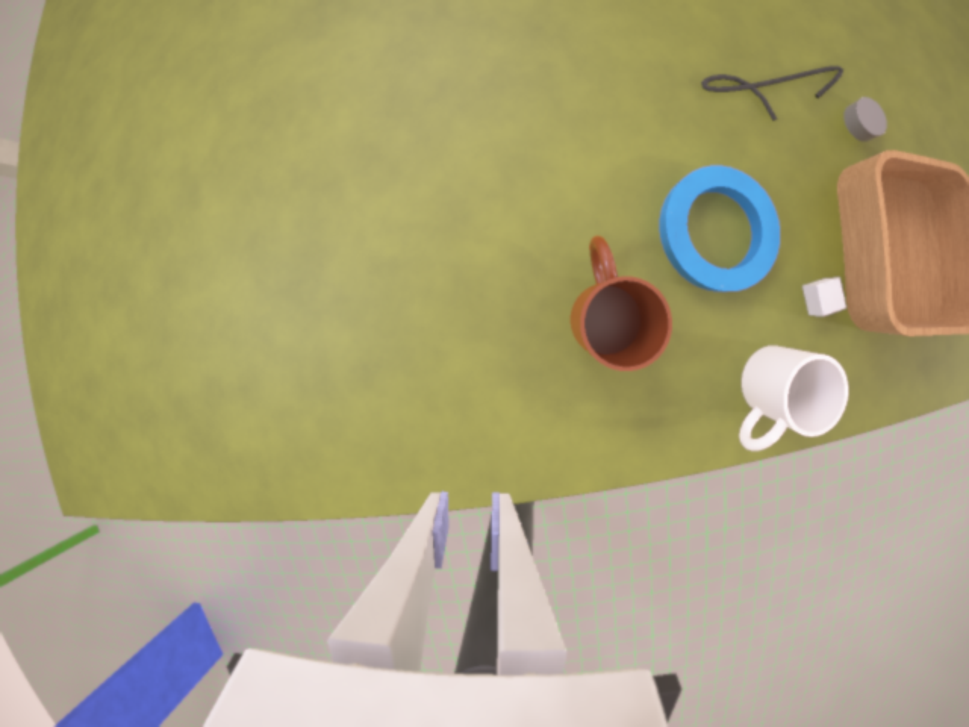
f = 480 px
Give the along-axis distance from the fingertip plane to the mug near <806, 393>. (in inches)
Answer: 8.7 inches
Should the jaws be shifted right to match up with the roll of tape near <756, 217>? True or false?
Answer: True
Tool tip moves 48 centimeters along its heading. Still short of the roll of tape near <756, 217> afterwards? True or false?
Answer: False
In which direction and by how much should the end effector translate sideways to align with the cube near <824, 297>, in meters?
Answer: Right by 0.317 meters
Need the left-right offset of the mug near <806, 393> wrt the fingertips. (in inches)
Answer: Right by 12.1 inches
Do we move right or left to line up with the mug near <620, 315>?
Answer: Right
